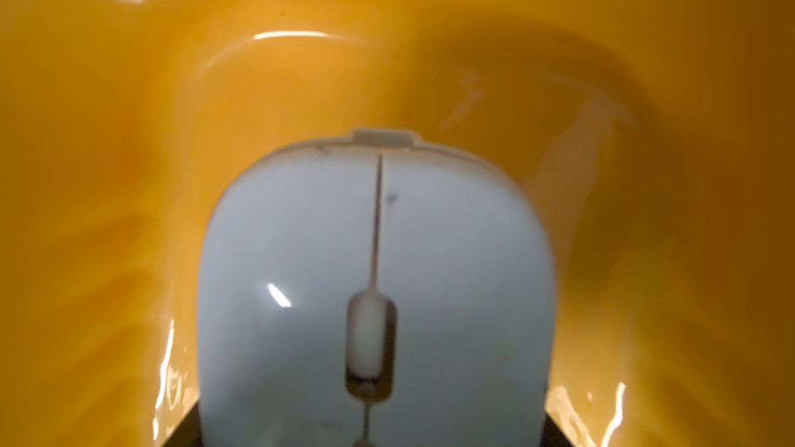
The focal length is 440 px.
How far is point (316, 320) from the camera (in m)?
0.069
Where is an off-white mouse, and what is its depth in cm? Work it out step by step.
Position in the image: (380, 283)
Edge pixels: (198, 345), (551, 345)
Size in the image = 551 - 198 = 353 px
Actual size ≈ 5.7 cm
Distance from the camera = focal length × actual size / size in the image = 440 × 5.7 / 353 = 7.1 cm
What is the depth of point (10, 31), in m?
0.067
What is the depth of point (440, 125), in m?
0.112
